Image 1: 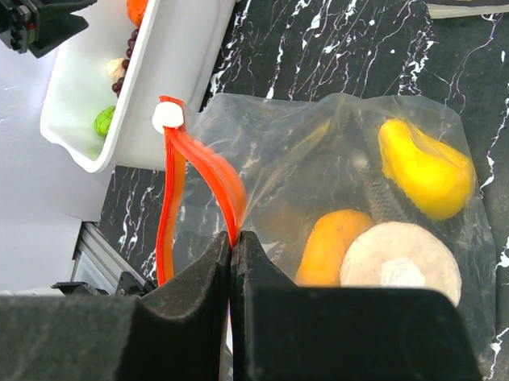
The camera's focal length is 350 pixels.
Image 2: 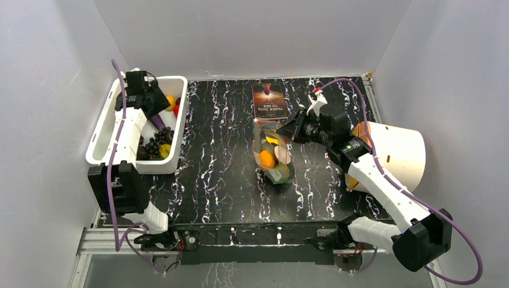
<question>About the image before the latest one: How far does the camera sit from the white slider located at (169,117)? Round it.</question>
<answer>I'd say 0.17 m.</answer>
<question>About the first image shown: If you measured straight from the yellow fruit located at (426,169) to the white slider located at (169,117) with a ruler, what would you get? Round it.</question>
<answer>approx 0.19 m</answer>
